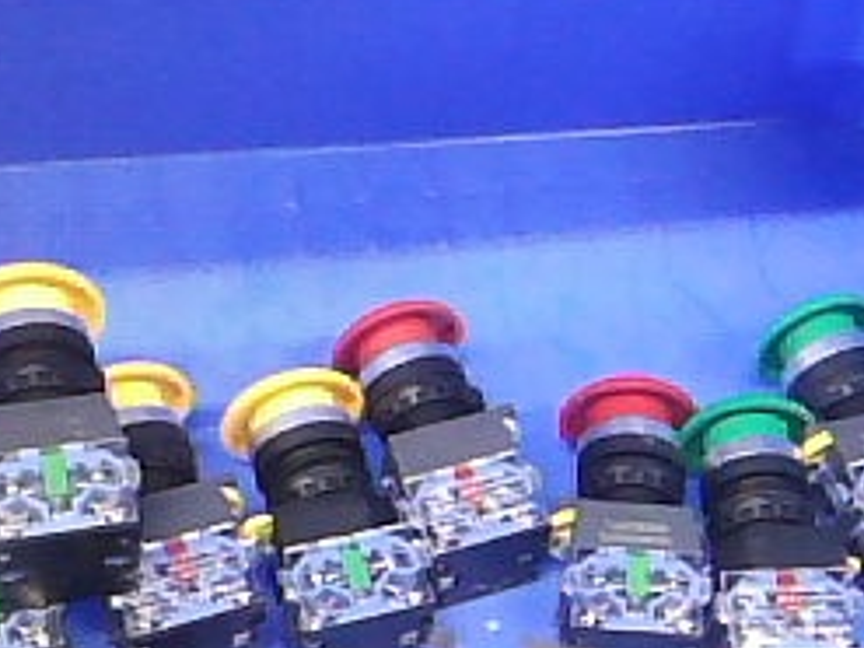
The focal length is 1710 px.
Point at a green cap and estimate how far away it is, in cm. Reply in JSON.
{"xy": [739, 418], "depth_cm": 45.3}
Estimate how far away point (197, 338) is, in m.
0.489
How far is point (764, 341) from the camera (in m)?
0.480
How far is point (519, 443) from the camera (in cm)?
47.6
